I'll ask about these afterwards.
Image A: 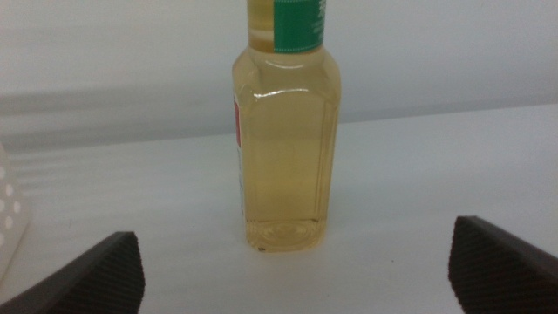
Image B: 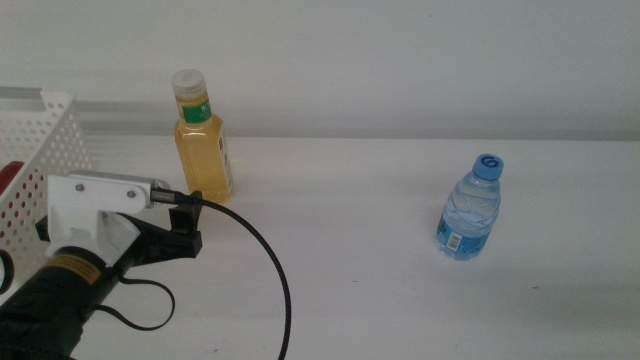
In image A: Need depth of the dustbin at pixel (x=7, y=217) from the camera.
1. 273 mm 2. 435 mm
1
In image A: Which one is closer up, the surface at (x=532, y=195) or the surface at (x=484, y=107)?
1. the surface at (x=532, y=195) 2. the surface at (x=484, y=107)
1
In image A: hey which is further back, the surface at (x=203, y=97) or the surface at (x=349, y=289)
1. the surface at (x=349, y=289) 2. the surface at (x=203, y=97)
2
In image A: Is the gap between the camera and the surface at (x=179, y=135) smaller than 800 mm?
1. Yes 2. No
1
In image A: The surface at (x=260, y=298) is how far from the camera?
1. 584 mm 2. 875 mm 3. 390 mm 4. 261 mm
4
